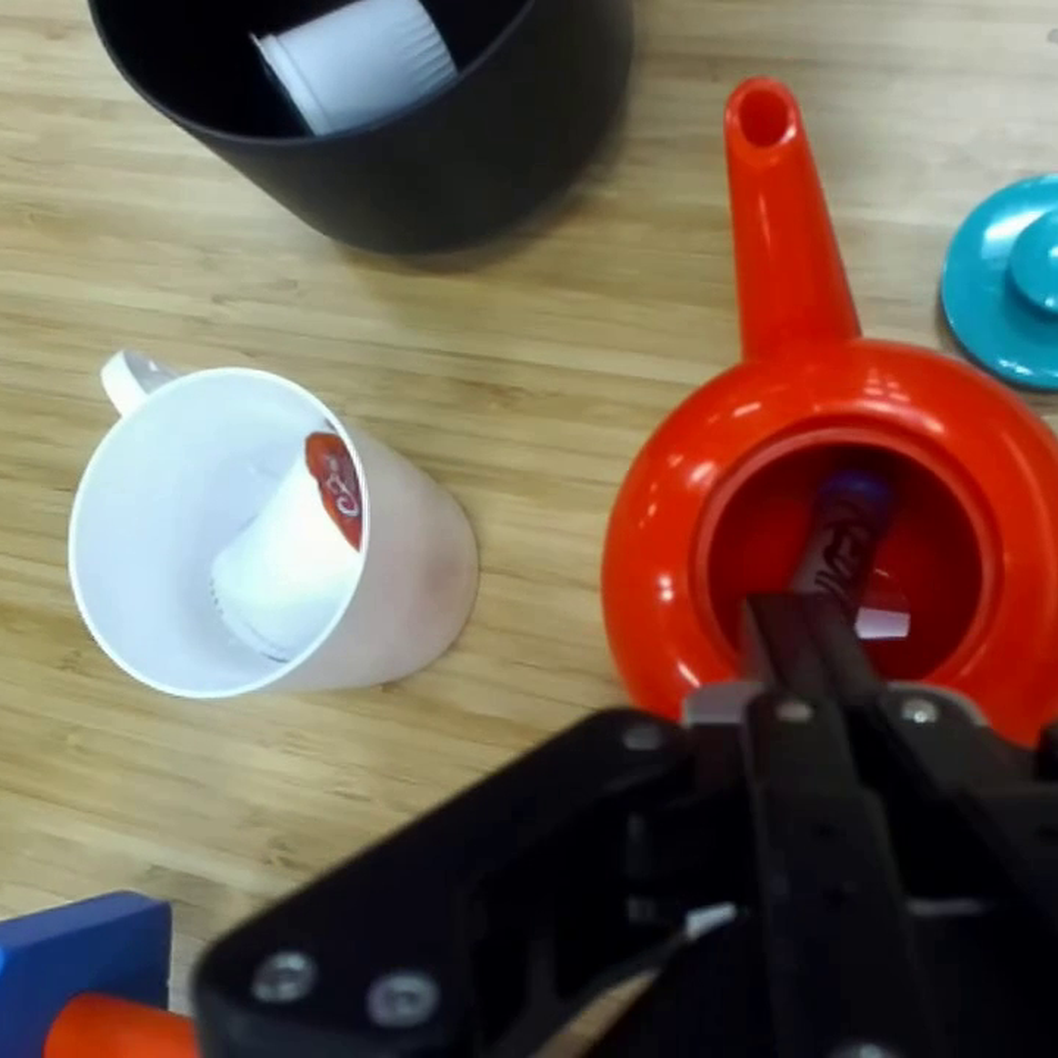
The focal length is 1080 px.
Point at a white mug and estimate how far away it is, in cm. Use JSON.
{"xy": [108, 560], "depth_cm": 24.6}
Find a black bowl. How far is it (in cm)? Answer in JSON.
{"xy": [501, 162], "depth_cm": 26.8}
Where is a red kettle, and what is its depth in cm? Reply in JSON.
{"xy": [1046, 513], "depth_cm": 19.8}
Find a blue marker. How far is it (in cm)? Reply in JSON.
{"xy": [839, 537], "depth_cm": 21.9}
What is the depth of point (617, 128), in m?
0.318
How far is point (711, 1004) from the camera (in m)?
0.085
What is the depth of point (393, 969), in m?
0.087
